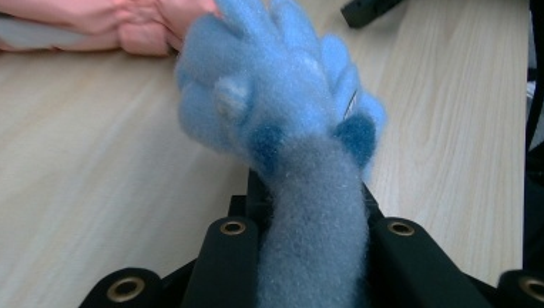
please estimate depth for the point seen at column 289, row 117
3.3 inches
Tell me how far it is between the point seen at column 289, row 117 and the spot at column 326, row 304.
1.8 inches
At what distance from the camera does the spot at column 378, row 87 appear?
7.9 inches
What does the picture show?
A fuzzy blue plush-like object is between black gripper fingers above a light wood-grain table, with pink fabric at the upper left.
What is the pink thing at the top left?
A piece of gathered pink fabric
depth from camera for the spot at column 326, row 304
2.5 inches
